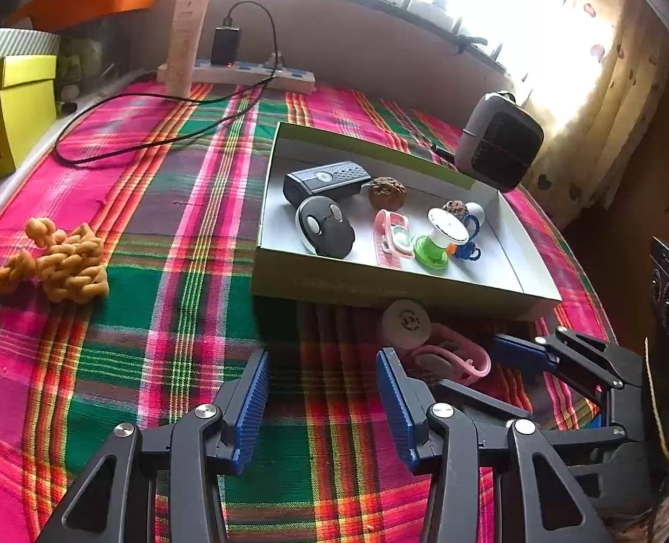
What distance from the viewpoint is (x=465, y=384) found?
0.142 metres

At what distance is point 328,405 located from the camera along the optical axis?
0.121 m

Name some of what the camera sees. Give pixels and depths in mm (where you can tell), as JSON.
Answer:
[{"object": "orange knotted toy", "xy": [63, 264]}, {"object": "black cable", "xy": [137, 145]}, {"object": "grey heater", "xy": [500, 144], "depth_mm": 310}, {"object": "shallow green-rimmed box", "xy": [370, 290], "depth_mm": 147}, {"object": "black oval fob", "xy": [325, 227], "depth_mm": 163}, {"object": "black remote", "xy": [325, 181], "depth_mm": 188}]

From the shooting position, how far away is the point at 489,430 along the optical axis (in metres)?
0.068

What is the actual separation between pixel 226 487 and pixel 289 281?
0.099 metres

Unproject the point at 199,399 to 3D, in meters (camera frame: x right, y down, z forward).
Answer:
(-0.058, 0.055, 0.104)

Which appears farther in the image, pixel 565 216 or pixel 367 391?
pixel 565 216

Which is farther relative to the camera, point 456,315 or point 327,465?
point 456,315

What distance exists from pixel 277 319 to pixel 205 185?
11.8 cm

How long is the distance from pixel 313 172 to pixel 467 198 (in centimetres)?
18.1

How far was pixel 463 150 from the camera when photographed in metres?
0.337

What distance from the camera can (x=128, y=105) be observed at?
24.1cm

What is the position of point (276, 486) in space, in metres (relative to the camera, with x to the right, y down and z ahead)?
(-0.023, 0.088, 0.091)

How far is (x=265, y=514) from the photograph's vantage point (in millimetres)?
82

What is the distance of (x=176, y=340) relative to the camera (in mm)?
116

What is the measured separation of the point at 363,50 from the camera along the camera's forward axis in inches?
18.36

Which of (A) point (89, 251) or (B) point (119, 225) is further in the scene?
(B) point (119, 225)

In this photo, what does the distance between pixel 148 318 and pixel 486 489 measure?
20.3 centimetres
